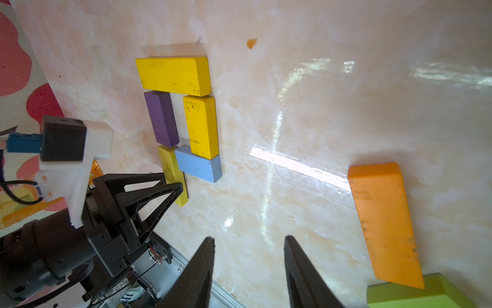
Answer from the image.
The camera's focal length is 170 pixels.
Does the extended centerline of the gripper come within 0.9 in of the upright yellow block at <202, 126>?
no

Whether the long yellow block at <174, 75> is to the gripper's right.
no

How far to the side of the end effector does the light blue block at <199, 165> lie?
left by 5.4 cm

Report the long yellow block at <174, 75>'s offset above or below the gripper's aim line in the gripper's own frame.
up by 7.4 cm

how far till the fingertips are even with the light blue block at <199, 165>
~10.5 cm

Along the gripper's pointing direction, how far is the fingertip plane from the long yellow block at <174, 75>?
~11.1 cm

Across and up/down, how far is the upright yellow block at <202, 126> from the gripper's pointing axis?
left by 4.4 cm, up by 3.2 cm

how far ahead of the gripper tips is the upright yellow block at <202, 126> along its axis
~9.9 cm

